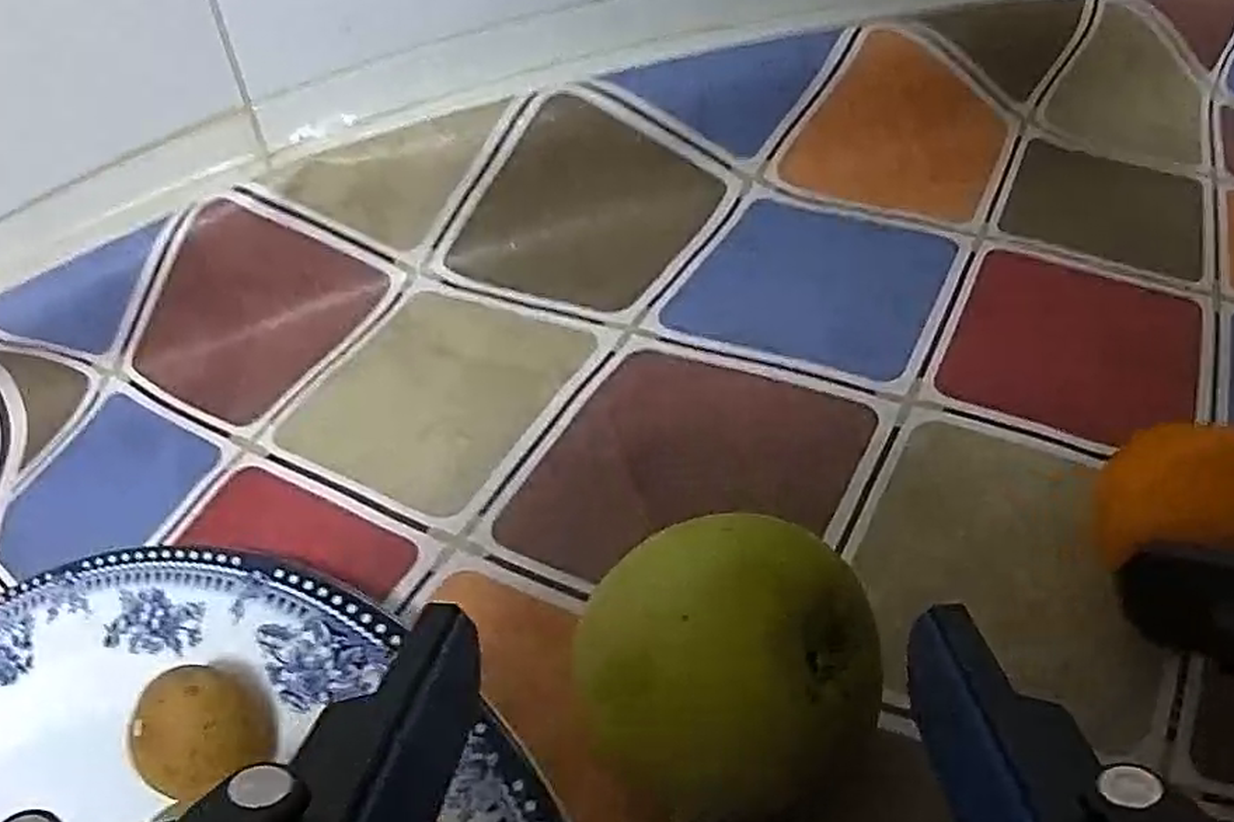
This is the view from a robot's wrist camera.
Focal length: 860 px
Q1. In standard image coordinates, where y grows downward, which of the yellow-green fruit at (729,651) or the orange at (1205,487) has the smaller y value?
A1. the orange

Q2. Suppose the yellow-green fruit at (729,651) and the orange at (1205,487) swapped positions. From the camera's view, which side of the orange at (1205,487) would the yellow-green fruit at (729,651) sit on, left or right?
A2. right

Q3. If a text caption were centered exactly between the yellow-green fruit at (729,651) and the orange at (1205,487), on which side of the caption would the orange at (1205,487) be: right or left?
A3. right

Q4. Turning the image 90 degrees clockwise, in which half would the blue-patterned plate at (13,709) land, bottom or top?
A4. top

